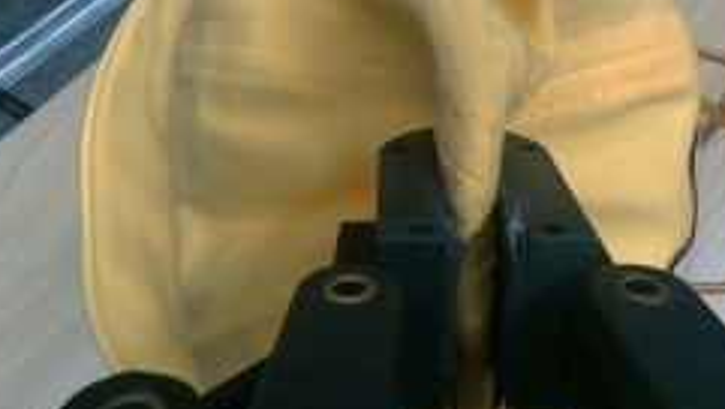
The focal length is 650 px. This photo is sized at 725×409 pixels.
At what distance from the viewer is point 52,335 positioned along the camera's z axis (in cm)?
39.0

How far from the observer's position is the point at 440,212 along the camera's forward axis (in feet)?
0.282

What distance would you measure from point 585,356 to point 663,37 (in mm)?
96

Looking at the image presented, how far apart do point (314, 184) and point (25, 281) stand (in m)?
0.325

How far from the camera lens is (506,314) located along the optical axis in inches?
3.24

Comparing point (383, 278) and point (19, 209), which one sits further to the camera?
point (19, 209)

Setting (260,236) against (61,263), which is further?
(61,263)

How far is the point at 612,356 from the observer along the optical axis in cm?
6.5

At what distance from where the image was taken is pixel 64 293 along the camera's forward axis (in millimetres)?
397

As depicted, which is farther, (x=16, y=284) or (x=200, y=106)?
(x=16, y=284)

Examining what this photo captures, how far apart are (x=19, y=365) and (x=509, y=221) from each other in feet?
1.254

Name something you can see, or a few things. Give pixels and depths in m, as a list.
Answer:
- yellow bucket hat (362,88): 0.135 m

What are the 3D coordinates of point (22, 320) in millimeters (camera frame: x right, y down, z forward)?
(-198, 67, 395)

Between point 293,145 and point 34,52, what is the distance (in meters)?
1.221

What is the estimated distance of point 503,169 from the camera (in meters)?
0.097

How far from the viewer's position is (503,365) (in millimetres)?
85

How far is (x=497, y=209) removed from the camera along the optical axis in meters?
0.090

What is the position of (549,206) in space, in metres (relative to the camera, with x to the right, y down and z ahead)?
(0.025, 0.000, 0.087)
